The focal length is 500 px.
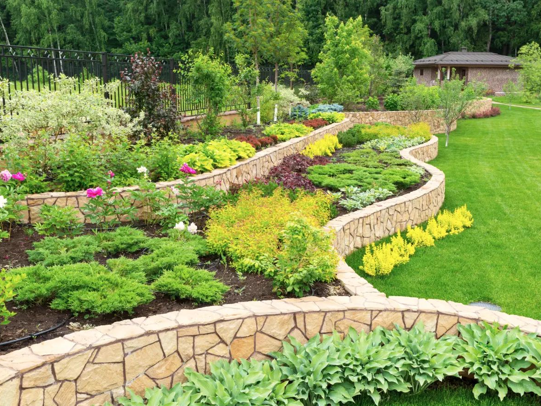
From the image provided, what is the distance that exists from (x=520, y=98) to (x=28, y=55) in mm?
34689

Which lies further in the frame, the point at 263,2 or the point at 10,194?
the point at 263,2

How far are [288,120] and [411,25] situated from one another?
108 feet

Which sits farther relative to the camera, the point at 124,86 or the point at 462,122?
the point at 462,122

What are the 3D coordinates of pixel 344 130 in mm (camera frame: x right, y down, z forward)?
(2493, -2468, 16757)

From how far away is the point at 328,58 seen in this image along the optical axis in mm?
21555

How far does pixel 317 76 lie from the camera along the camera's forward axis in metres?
22.0

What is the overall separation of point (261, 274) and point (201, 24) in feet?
128

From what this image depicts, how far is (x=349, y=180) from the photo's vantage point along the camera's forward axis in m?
9.13

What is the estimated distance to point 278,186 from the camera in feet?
25.6

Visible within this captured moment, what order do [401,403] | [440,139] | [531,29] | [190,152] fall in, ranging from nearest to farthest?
[401,403] → [190,152] → [440,139] → [531,29]

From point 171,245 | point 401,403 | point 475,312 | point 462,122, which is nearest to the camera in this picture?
point 401,403

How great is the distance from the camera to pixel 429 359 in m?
3.66

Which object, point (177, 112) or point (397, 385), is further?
point (177, 112)

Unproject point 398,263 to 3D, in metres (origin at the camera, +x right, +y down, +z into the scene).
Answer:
(1.68, 0.79, 6.50)

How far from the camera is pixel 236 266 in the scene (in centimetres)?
490

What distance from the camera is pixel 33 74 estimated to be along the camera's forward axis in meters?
8.10

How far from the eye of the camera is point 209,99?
470 inches

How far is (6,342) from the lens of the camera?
131 inches

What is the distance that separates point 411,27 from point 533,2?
1152 cm

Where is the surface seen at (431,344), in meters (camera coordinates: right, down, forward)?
(1.24, 1.09, 3.80)

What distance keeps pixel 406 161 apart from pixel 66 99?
7.31 m

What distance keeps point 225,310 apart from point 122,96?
982 centimetres
